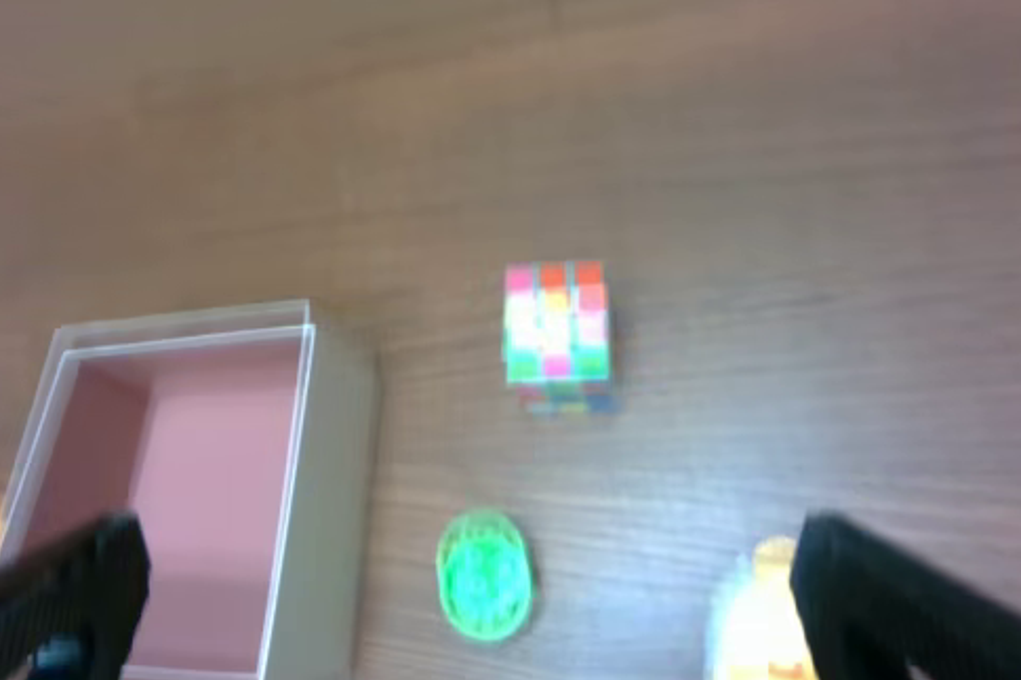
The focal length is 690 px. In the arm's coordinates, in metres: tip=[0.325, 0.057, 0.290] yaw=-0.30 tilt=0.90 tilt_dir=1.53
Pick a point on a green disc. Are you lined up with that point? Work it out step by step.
Green disc: pixel (481, 546)
Going straight down, the gripper lands at: (636, 599)
Offset right in the picture ≈ -0.078 m
Offset up in the picture ≈ 0.027 m
Picture right, in the arm's axes = (cos(yaw), sin(yaw)) = (cos(-0.30), sin(-0.30)) = (0.955, -0.296)
Picture up, in the arm's axes = (-sin(yaw), cos(yaw)) = (0.296, 0.955)
Move = offset right · picture right + offset up · picture up = -0.078 · (0.955, -0.296) + 0.027 · (0.296, 0.955) = (-0.066, 0.049) m
Target = tip + move = (0.325, 0.057) + (-0.066, 0.049) = (0.259, 0.106) m
Distance to move = √((-0.066)² + 0.049²) = 0.082 m
Lined up (within 0.02 m)? 0.082 ≥ 0.02, so no
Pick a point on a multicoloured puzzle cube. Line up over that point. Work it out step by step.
Multicoloured puzzle cube: pixel (556, 321)
Going straight down, the gripper lands at: (636, 599)
Offset right in the picture ≈ -0.025 m
Offset up in the picture ≈ 0.140 m
Picture right, in the arm's axes = (cos(yaw), sin(yaw)) = (cos(-0.30), sin(-0.30)) = (0.955, -0.296)
Picture up, in the arm's axes = (-sin(yaw), cos(yaw)) = (0.296, 0.955)
Move = offset right · picture right + offset up · picture up = -0.025 · (0.955, -0.296) + 0.140 · (0.296, 0.955) = (0.018, 0.141) m
Target = tip + move = (0.325, 0.057) + (0.018, 0.141) = (0.343, 0.198) m
Distance to move = √(0.018² + 0.141²) = 0.142 m
Lined up before moving (within 0.02 m)? 0.142 ≥ 0.02, so no
